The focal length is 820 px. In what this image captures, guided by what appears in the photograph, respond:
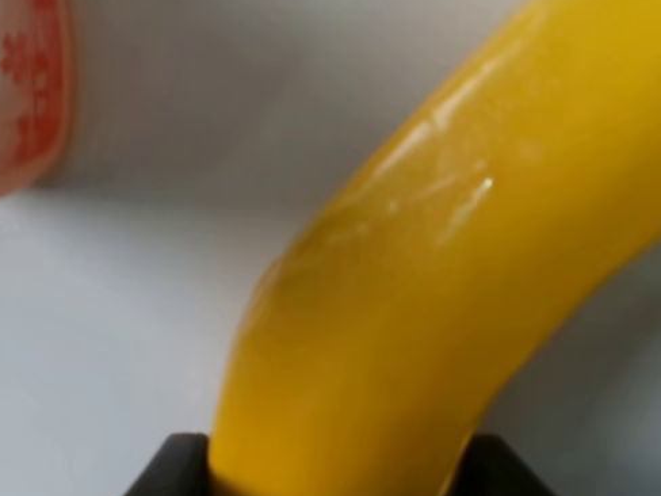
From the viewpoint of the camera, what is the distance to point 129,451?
0.484 feet

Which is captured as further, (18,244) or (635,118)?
(18,244)

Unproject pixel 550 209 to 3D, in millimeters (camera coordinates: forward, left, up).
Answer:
(90, -24, 4)

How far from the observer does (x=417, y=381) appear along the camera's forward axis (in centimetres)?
9.7

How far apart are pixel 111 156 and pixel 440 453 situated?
0.066 metres

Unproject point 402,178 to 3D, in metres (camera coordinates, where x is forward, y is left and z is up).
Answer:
(0.094, -0.008, 0.008)

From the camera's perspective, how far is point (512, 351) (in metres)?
0.097

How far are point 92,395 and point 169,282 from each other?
0.028 meters

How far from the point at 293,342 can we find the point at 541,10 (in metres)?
0.047

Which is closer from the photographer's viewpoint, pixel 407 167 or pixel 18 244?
pixel 407 167

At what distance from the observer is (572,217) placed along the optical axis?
9.0 cm

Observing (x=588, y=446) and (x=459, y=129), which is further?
(x=588, y=446)

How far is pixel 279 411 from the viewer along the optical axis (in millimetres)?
102

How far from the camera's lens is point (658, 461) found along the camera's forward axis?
128mm

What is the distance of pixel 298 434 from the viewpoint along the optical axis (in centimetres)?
10.1

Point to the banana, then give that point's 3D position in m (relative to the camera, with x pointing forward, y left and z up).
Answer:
[439,281], at (0.093, -0.012, -0.004)

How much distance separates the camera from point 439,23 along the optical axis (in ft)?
0.361

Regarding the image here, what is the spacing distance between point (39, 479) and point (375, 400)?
0.284 ft
